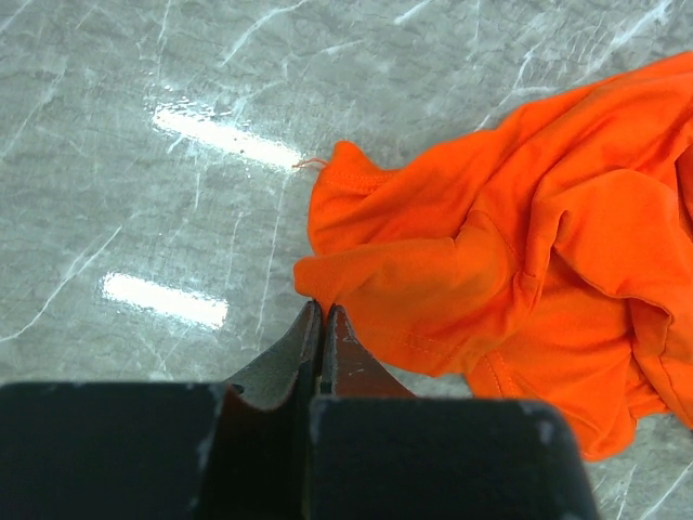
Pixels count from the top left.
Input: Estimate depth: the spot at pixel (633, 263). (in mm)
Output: 236 mm.
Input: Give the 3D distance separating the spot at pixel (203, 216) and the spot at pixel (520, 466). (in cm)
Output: About 23.4 cm apart.
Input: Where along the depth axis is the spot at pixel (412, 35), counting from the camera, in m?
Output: The depth is 0.247 m.
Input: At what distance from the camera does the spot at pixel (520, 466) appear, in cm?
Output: Roughly 3.0 cm.
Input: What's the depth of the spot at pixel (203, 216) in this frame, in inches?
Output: The camera is 9.5 in from the spot at pixel (203, 216).
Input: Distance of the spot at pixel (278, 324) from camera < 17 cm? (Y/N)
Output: N.
